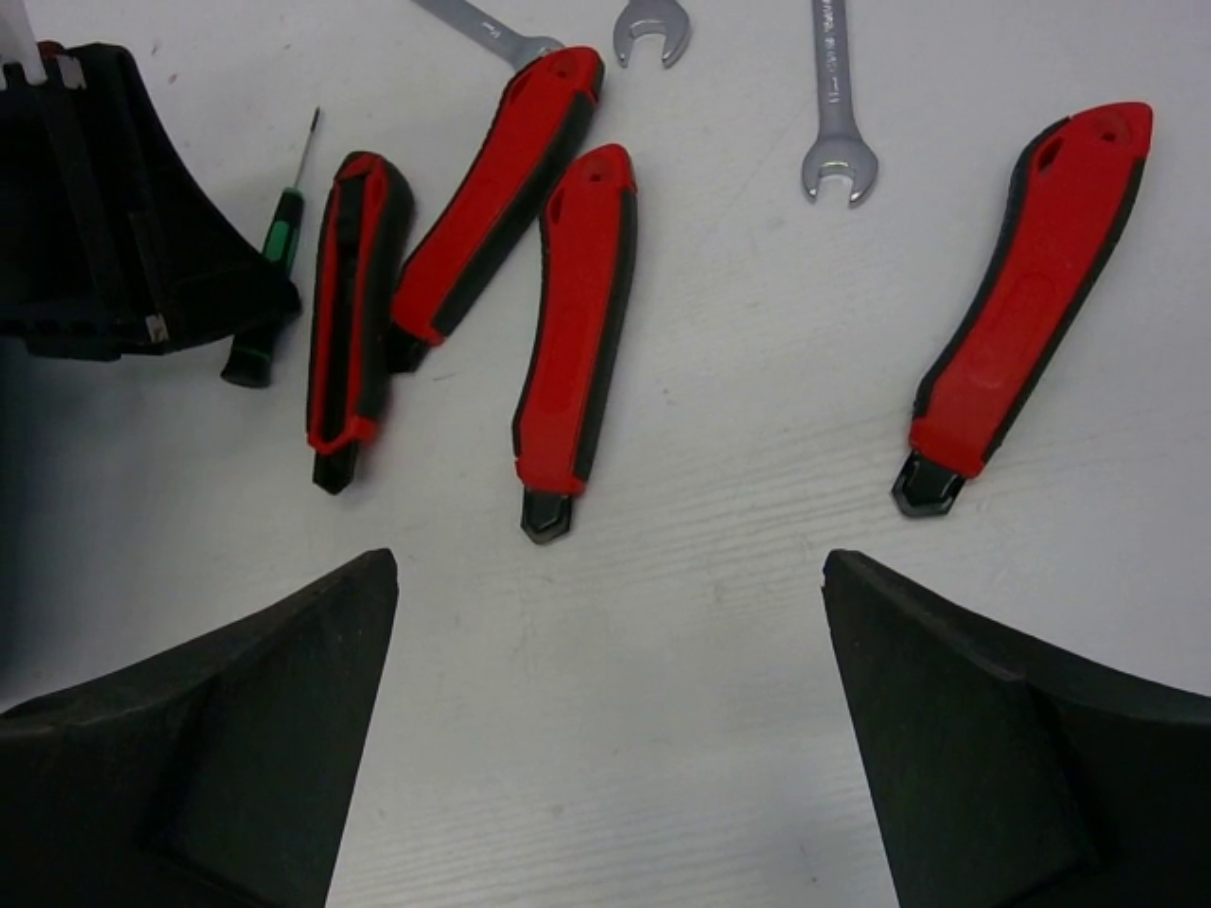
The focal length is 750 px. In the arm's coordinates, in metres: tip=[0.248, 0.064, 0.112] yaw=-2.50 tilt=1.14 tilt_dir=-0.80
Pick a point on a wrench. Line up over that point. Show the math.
Wrench: at (839, 152)
Going straight down, the gripper lands at: (700, 617)
Error right in the image ~ 0.064 m
Error up in the image ~ 0.177 m
Image right, in the arm's axes = (cos(yaw), sin(yaw)) = (cos(-2.50), sin(-2.50)) = (-0.801, -0.598)
Image up, in the arm's axes = (-sin(yaw), cos(yaw)) = (0.598, -0.801)
Move = error right * image right + error up * image up = 0.064 * (-0.801, -0.598) + 0.177 * (0.598, -0.801) = (0.055, -0.180) m
Target = tip + move = (0.248, 0.064) + (0.055, -0.180) = (0.303, -0.116) m
Distance to move = sqrt(0.055**2 + (-0.180)**2) = 0.188 m
Lined up already (within 0.02 m)? 0.188 >= 0.02, so no
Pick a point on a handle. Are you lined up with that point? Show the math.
Handle: at (1073, 184)
Going straight down, the gripper lands at: (700, 617)
Error right in the image ~ 0.136 m
Error up in the image ~ 0.137 m
Image right, in the arm's axes = (cos(yaw), sin(yaw)) = (cos(-2.50), sin(-2.50)) = (-0.801, -0.598)
Image up, in the arm's axes = (-sin(yaw), cos(yaw)) = (0.598, -0.801)
Move = error right * image right + error up * image up = 0.136 * (-0.801, -0.598) + 0.137 * (0.598, -0.801) = (-0.027, -0.191) m
Target = tip + move = (0.248, 0.064) + (-0.027, -0.191) = (0.221, -0.127) m
Distance to move = sqrt((-0.027)**2 + (-0.191)**2) = 0.193 m
Lined up (within 0.02 m)? 0.193 >= 0.02, so no
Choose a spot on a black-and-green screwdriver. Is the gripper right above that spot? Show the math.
Black-and-green screwdriver: at (250, 364)
Going straight down, the gripper lands at: (700, 617)
Error right in the image ~ -0.190 m
Error up in the image ~ 0.110 m
Image right, in the arm's axes = (cos(yaw), sin(yaw)) = (cos(-2.50), sin(-2.50)) = (-0.801, -0.598)
Image up, in the arm's axes = (-sin(yaw), cos(yaw)) = (0.598, -0.801)
Move = error right * image right + error up * image up = -0.190 * (-0.801, -0.598) + 0.110 * (0.598, -0.801) = (0.218, 0.026) m
Target = tip + move = (0.248, 0.064) + (0.218, 0.026) = (0.466, 0.090) m
Distance to move = sqrt(0.218**2 + 0.026**2) = 0.220 m
Lined up (within 0.02 m)? 0.220 >= 0.02, so no
